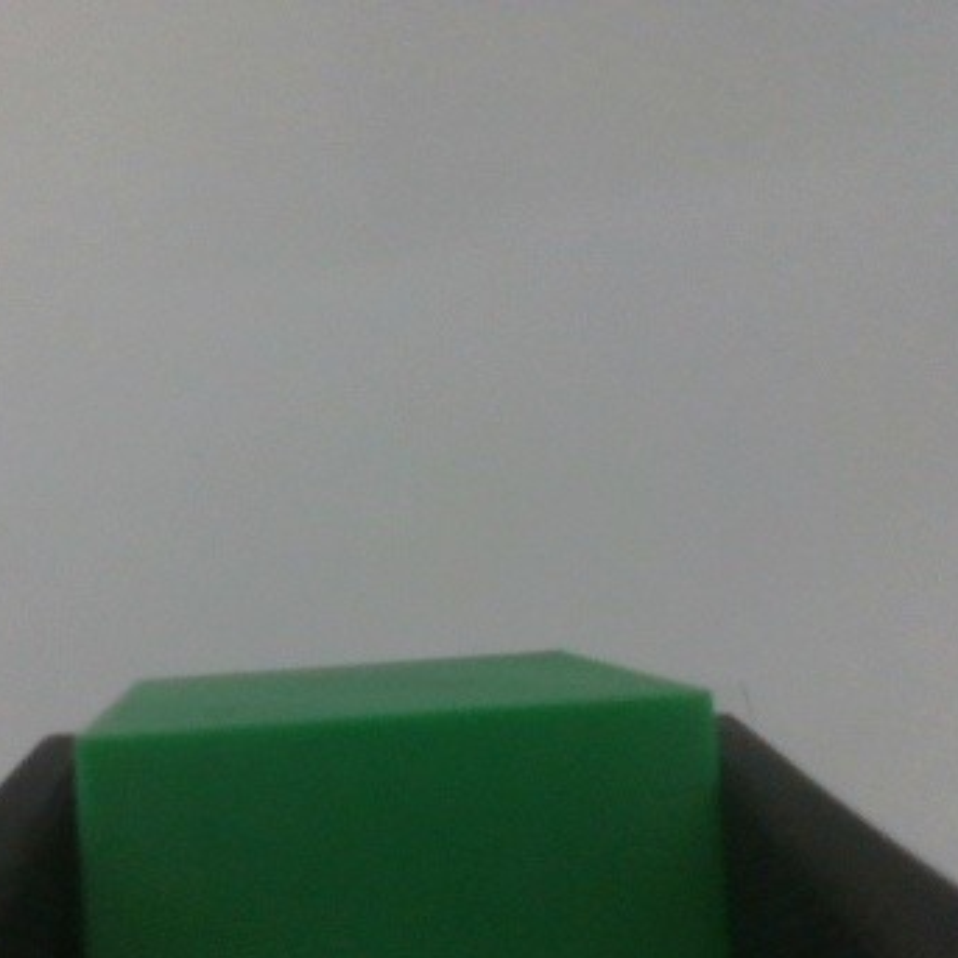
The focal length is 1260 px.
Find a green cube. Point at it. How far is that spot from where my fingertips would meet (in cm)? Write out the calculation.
Where the fingertips would meet: at (407, 832), depth ≈ 11.9 cm
Green cube: at (400, 833), depth ≈ 9.7 cm
Ahead = object depth − fingertip depth = 9.7 − 11.9 = -2.2 cm
Right of the fingertips ≈ -0.1 cm
Down from the fingertips ≈ -0.6 cm
Distance = √(ahead² + right² + down²) = √((-2.2)² + (-0.1)² + (-0.6)²) = 2.3 cm
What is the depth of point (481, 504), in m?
0.283
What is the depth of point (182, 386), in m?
0.279
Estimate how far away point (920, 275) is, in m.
0.305
